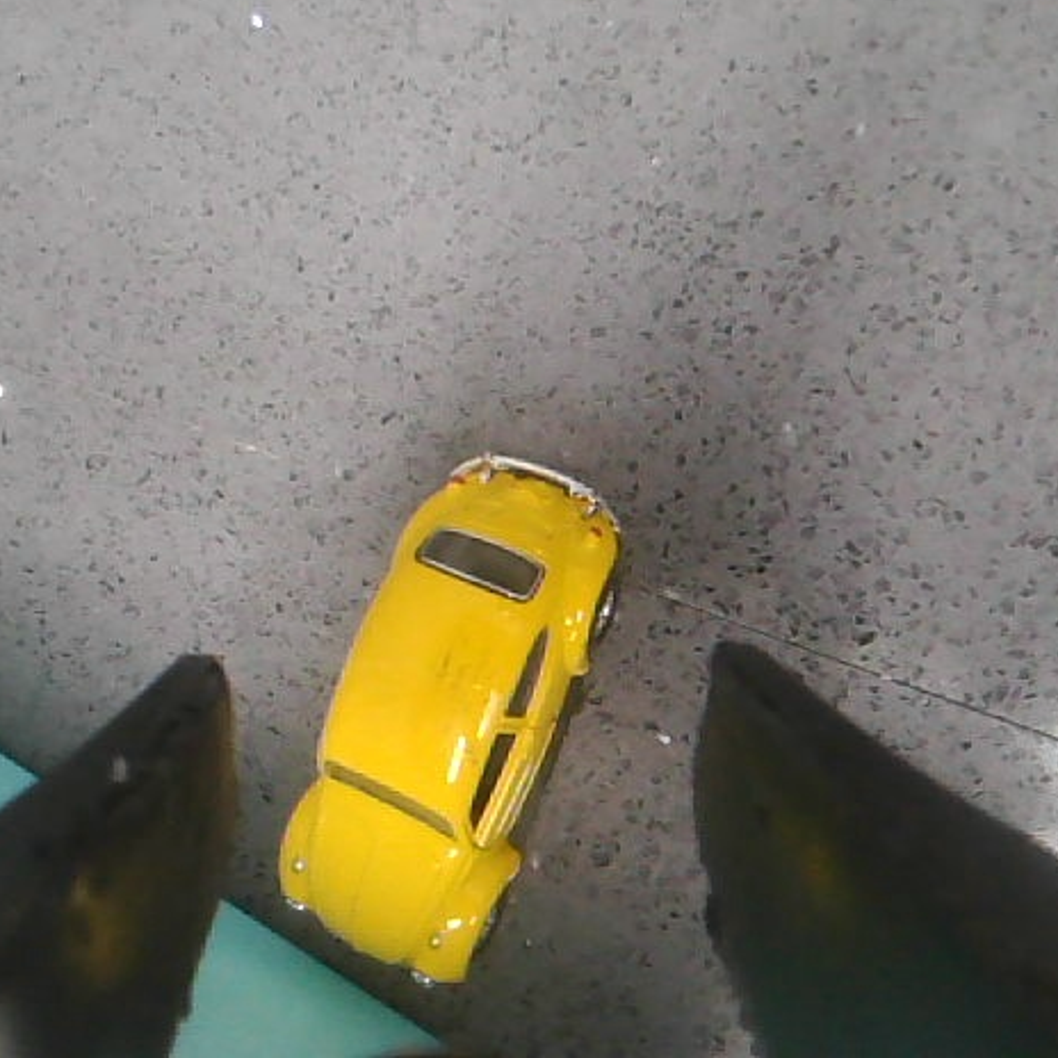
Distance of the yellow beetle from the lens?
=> 8.9 in
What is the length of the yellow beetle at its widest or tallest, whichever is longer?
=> 4.3 in
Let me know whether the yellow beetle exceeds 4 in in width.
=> no
